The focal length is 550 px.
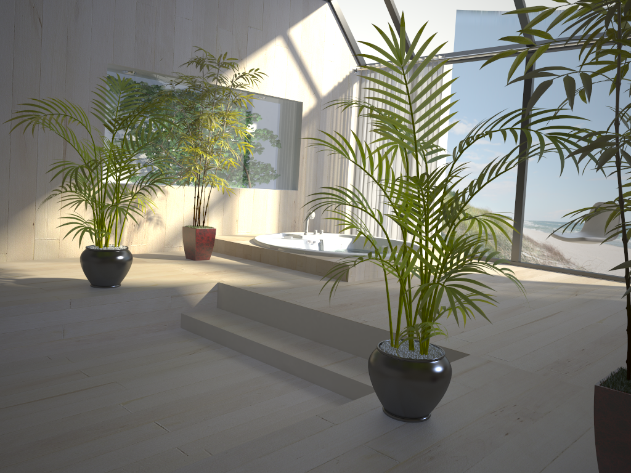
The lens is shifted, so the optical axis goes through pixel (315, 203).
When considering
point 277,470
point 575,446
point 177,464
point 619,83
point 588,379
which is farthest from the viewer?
point 588,379

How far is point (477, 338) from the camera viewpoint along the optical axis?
263cm

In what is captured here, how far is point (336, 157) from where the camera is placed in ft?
21.1

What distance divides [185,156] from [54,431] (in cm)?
295

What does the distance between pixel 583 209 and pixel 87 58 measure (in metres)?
3.95

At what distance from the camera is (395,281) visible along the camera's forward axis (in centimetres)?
403

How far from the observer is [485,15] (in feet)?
48.3

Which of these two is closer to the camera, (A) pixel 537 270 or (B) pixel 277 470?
(B) pixel 277 470

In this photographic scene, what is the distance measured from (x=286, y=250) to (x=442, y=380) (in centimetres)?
286

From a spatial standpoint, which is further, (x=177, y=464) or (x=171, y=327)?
(x=171, y=327)

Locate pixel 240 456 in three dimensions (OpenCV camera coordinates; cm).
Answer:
(-19, 65, 139)

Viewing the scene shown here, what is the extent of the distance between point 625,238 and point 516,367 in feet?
3.62

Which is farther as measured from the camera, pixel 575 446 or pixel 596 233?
pixel 596 233

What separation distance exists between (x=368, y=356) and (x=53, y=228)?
8.99ft

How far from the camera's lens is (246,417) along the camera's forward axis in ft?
7.27

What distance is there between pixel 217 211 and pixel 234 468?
403 centimetres

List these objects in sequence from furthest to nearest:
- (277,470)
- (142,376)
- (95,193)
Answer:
(95,193) > (142,376) > (277,470)

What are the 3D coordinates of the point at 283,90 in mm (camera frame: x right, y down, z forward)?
(-335, -1192, 5755)

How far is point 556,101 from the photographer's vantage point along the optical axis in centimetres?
1437

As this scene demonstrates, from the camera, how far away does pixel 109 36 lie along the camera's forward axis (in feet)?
14.4

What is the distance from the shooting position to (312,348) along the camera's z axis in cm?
287

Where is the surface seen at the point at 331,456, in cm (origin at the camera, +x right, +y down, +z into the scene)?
(4, 66, 142)

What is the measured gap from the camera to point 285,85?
5.77 meters
